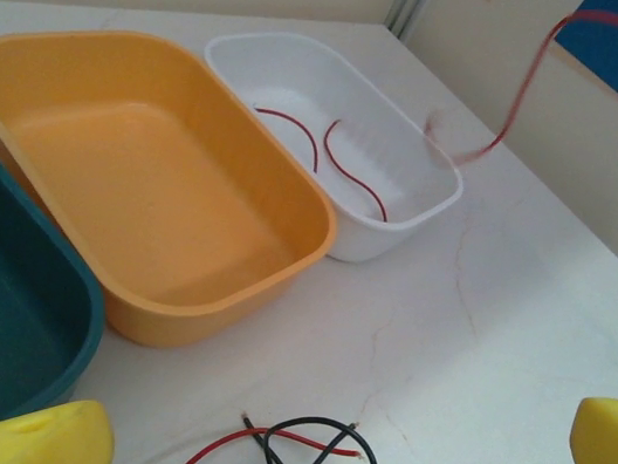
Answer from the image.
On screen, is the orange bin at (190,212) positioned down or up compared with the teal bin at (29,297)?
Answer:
Up.
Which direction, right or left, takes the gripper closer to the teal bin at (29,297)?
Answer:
Left.
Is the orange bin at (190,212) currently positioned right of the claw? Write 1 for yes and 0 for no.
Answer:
0
